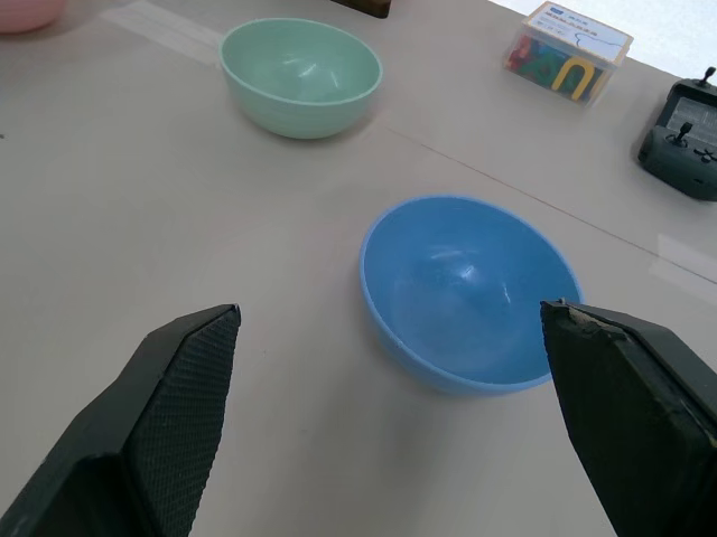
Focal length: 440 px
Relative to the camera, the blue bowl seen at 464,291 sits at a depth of 29.5 centimetres.
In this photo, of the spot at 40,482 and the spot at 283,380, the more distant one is the spot at 283,380.
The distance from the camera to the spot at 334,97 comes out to 39.9 centimetres.
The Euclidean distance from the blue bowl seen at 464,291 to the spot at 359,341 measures 8.2 centimetres.
